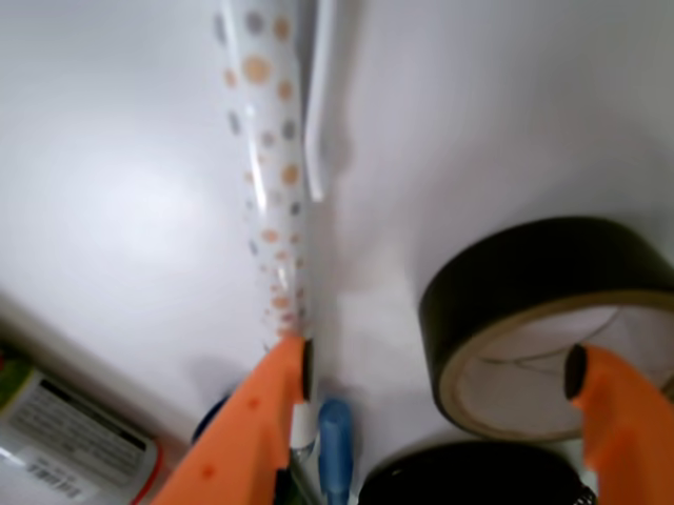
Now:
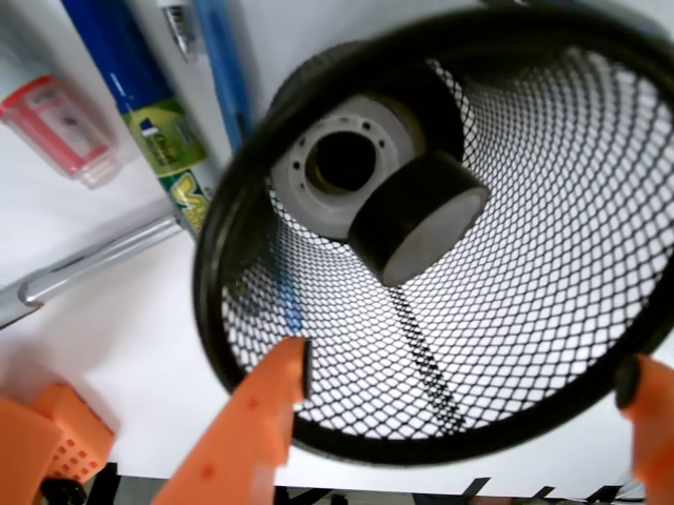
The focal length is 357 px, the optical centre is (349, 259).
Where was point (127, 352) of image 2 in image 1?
out of view
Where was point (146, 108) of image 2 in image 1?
out of view
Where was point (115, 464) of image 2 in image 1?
out of view
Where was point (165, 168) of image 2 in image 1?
out of view
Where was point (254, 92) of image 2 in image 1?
[362, 453]
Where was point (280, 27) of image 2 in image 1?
[408, 427]
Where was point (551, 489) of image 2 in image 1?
out of view
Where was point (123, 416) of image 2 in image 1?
out of view
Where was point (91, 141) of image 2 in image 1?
out of view
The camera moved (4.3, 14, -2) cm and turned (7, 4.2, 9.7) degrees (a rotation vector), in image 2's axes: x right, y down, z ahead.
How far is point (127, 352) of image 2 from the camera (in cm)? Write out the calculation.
Same point in image 1: out of view, so can't triangulate
Depth by eye ≈ 18.8 cm
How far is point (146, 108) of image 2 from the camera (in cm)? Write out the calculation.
Same point in image 1: out of view, so can't triangulate
Depth by eye ≈ 11.4 cm
